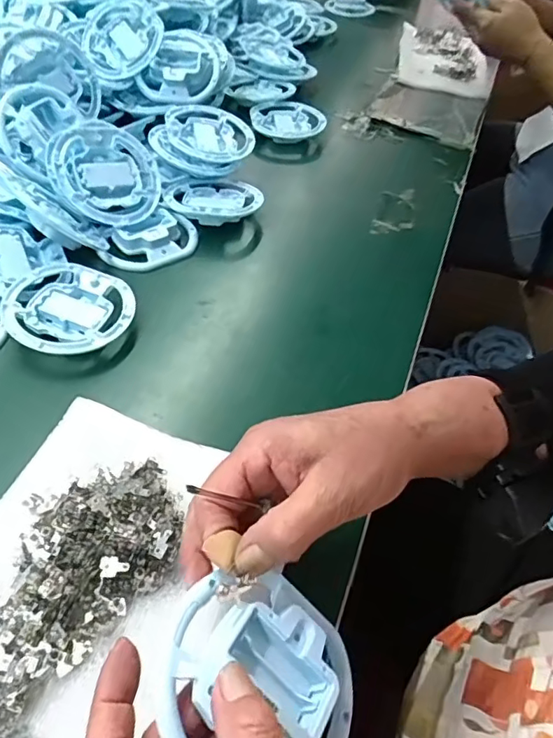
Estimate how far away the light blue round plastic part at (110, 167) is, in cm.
53.7
